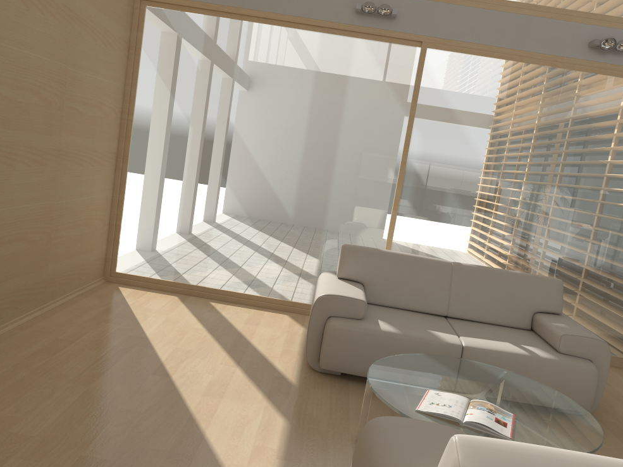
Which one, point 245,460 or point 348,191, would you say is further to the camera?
point 348,191

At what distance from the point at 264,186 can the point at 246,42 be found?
1316 mm

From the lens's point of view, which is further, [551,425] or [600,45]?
[600,45]

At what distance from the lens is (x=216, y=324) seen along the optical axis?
464 centimetres

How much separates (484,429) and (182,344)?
228 centimetres

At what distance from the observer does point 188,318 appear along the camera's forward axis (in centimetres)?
469

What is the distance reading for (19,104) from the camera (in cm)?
356

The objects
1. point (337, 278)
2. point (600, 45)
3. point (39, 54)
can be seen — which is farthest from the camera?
point (600, 45)

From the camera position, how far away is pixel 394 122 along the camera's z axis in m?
5.13

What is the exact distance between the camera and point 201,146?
524 centimetres

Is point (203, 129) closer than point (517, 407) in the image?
No

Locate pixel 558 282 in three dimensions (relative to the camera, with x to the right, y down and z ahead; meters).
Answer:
(1.94, 0.39, 4.42)

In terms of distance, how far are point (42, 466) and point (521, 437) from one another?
83.0 inches

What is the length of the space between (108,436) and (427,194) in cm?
348

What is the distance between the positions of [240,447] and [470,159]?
3.42 m

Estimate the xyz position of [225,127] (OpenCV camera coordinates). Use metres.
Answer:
(-0.80, -0.99, 5.21)

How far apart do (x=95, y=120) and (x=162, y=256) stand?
55.7 inches

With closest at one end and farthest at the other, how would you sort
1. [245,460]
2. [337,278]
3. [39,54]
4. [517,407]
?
1. [245,460]
2. [517,407]
3. [39,54]
4. [337,278]

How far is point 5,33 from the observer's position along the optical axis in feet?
10.8

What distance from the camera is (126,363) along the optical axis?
3579mm

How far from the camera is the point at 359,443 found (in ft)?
6.72

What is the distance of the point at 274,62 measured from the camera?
201 inches

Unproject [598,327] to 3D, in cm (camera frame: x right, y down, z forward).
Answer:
(268, 87, 525)
